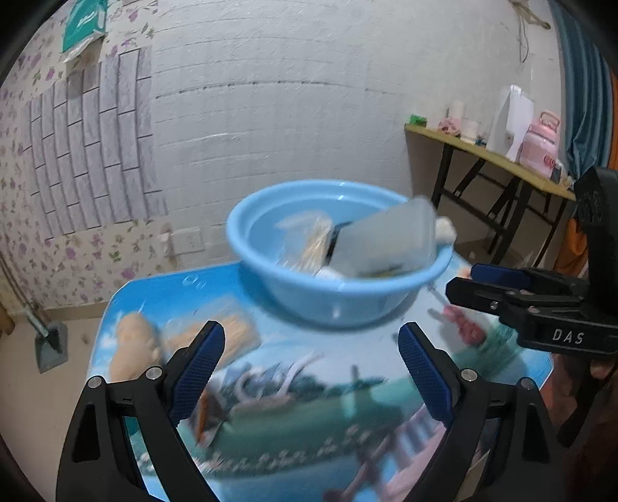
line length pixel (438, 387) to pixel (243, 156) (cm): 75.9
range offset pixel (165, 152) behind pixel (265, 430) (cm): 42.4
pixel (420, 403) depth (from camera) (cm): 17.2
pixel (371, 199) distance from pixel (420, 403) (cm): 28.7
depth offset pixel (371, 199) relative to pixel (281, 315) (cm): 9.0
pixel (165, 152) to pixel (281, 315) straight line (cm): 65.2
